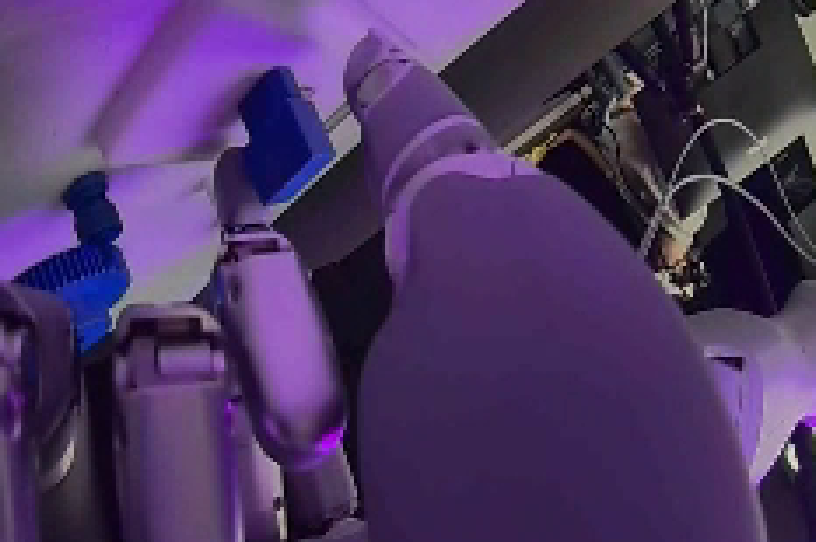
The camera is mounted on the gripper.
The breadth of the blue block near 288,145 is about 2.2 cm.
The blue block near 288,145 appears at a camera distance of 12.1 cm.
